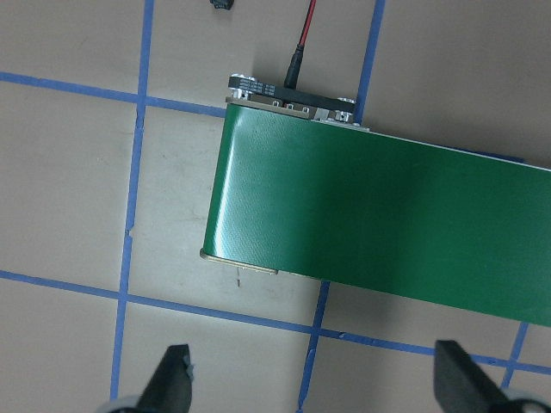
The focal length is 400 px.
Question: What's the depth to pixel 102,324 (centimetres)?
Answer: 49.8

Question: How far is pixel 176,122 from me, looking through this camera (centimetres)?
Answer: 44.3

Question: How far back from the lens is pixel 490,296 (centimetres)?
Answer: 38.8

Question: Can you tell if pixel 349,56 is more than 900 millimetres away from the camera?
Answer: No

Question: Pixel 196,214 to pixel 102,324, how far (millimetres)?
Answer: 189

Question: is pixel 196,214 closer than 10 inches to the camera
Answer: No

